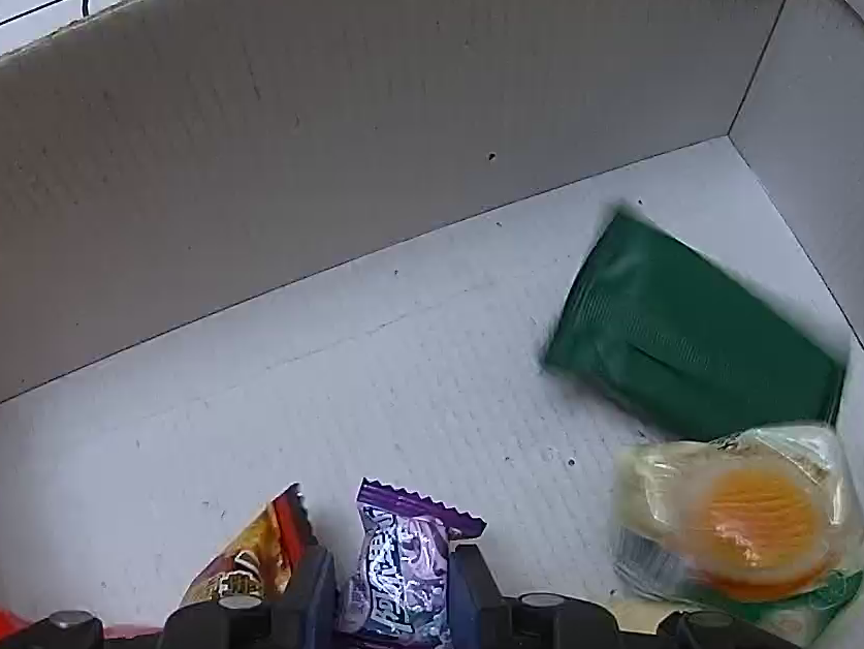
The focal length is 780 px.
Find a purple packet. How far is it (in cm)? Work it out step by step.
Location: (395, 598)
Endpoints: (384, 645), (425, 498)
Size in the image = √((425 − 384)² + (645 − 498)²) = 153 px
Physical size ≈ 3.3 cm
Distance from the camera = focal length × physical size / size in the image = 780 × 3.3 / 153 = 16.8 cm
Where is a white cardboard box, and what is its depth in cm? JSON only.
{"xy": [275, 221], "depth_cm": 19.6}
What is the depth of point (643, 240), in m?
0.21
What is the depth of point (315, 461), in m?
0.20
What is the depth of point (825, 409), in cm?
19.3
